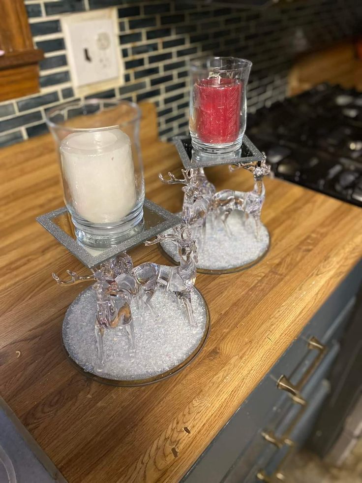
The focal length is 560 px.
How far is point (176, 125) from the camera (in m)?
1.209
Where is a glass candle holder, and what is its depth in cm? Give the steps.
Position in the image: (100, 168)
Edges: (91, 99), (110, 245)
Size in the image = √((110 − 91)² + (245 − 99)²) = 147 px
Physical size ≈ 14.0 cm
Depth = focal length × physical size / size in the image = 560 × 14.0 / 147 = 53.3 cm
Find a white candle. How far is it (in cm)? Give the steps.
Position in the image: (99, 174)
Edges: (89, 131), (110, 222)
Size in the image = √((110 − 89)² + (222 − 131)²) = 93 px
Physical size ≈ 8.6 cm
Depth = focal length × physical size / size in the image = 560 × 8.6 / 93 = 51.8 cm
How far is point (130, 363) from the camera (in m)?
0.578
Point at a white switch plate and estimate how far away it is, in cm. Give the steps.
Position in the image: (93, 48)
Edges: (88, 12), (102, 86)
Size in the image = √((102 − 88)² + (86 − 12)²) = 75 px
Physical size ≈ 12.5 cm
Depth = focal length × physical size / size in the image = 560 × 12.5 / 75 = 93.3 cm
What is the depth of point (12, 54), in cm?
81.0
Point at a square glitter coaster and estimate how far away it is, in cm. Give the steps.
Position in the image: (98, 256)
Edges: (54, 237), (180, 222)
Size in the image = √((180 − 54)² + (237 − 222)²) = 127 px
Physical size ≈ 12.8 cm
Depth = focal length × physical size / size in the image = 560 × 12.8 / 127 = 56.4 cm
